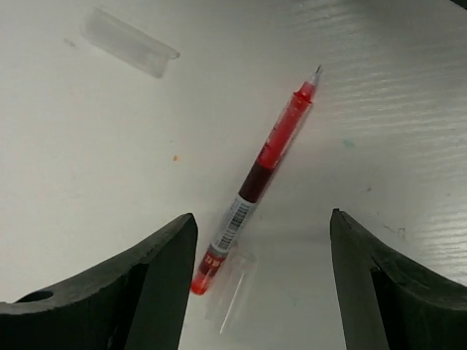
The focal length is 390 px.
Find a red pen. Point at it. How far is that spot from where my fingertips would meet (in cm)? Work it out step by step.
Where the fingertips would meet: at (262, 221), depth ~ 14.9 cm
Red pen: at (287, 127), depth ~ 16.7 cm
Forward = object depth - fingertip depth = 16.7 - 14.9 = 1.8 cm
Right of the fingertips ~ 1.0 cm
Down from the fingertips ~ -3.7 cm
Total distance = sqrt(forward**2 + right**2 + down**2) = sqrt(1.8**2 + 1.0**2 + (-3.7)**2) = 4.2 cm
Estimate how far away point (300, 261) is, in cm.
18.3
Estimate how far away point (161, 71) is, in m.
0.177
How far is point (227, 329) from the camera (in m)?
0.202
